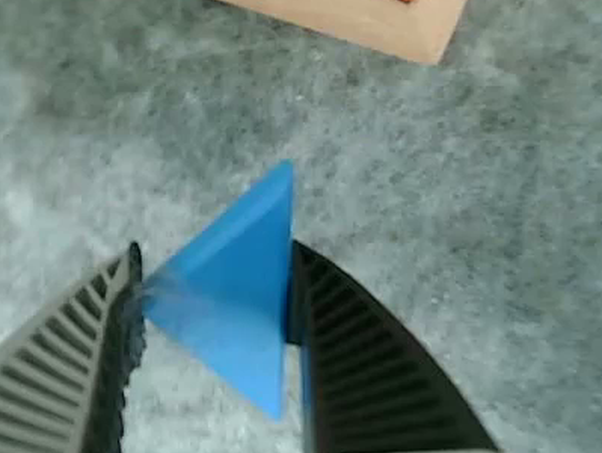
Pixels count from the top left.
- i need the depth for the spot at pixel x=519, y=435
Report lengths in inches. Leave out the unit.
= 7.3
- Determine the additional camera distance of the spot at pixel x=297, y=302 over the spot at pixel x=406, y=425. Report lengths in inches. Leave out the unit.
= 1.0
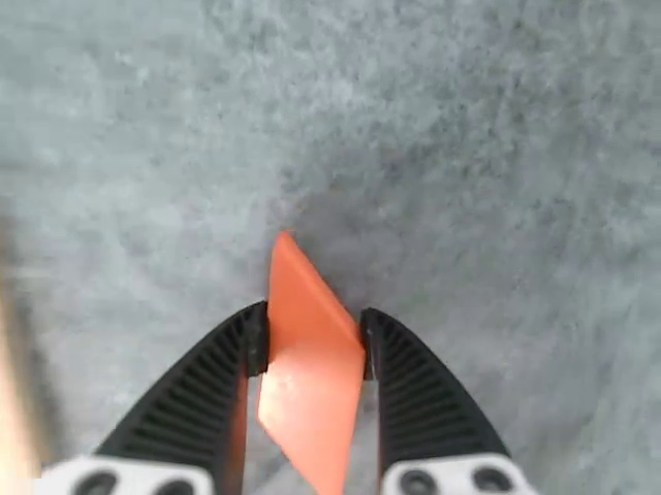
- i need the depth for the spot at pixel x=416, y=364
Report lengths in inches. Leave out the unit.
= 4.0
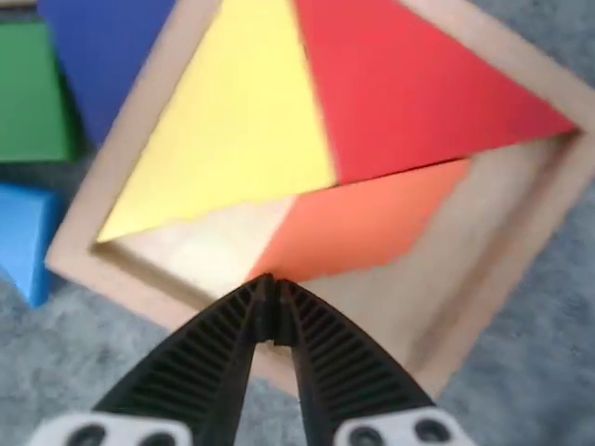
- i need the depth for the spot at pixel x=483, y=172
Report lengths in inches. Leave out the unit.
= 4.9
